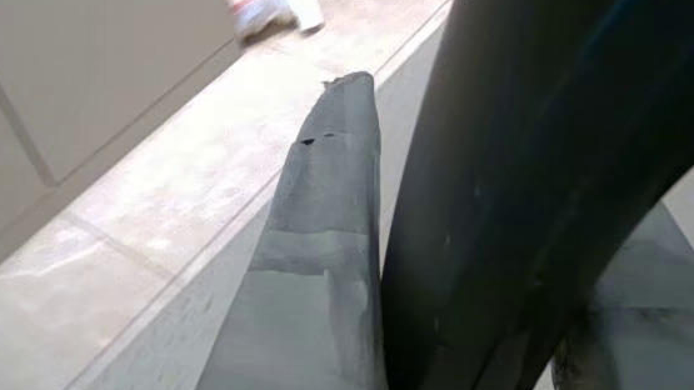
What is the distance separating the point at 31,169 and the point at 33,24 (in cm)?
28.5

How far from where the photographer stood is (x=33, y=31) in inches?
56.95

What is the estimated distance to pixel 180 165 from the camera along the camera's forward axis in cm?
170.8

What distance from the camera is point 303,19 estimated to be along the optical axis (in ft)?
6.43

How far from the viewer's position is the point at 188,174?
5.540 feet

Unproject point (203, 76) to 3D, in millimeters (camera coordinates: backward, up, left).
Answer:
(-1855, 275, 328)

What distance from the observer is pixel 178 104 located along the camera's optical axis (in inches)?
71.42

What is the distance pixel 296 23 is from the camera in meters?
1.97

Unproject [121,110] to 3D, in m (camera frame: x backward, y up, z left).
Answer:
(-1.692, 0.179, 0.467)

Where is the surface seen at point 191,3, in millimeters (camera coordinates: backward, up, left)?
(-1746, 419, 336)

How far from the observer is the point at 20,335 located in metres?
1.48

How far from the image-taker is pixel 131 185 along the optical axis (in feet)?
5.54

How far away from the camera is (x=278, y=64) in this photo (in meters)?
1.89

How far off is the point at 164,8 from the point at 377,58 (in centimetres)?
47.4
